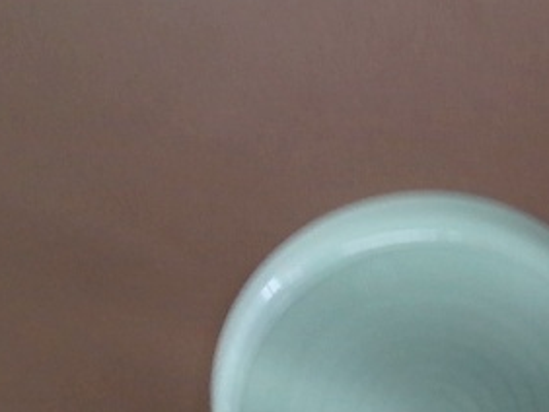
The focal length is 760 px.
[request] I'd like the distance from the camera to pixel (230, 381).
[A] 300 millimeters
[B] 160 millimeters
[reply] A
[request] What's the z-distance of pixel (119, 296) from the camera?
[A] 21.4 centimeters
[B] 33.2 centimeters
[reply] B
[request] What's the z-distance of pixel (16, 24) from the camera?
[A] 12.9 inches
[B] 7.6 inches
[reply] A
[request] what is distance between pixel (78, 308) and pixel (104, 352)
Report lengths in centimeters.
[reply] 2.2 centimeters
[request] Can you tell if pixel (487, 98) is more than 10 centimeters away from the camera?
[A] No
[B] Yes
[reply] B
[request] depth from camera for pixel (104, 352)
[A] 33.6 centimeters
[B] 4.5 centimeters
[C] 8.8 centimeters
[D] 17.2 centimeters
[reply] A
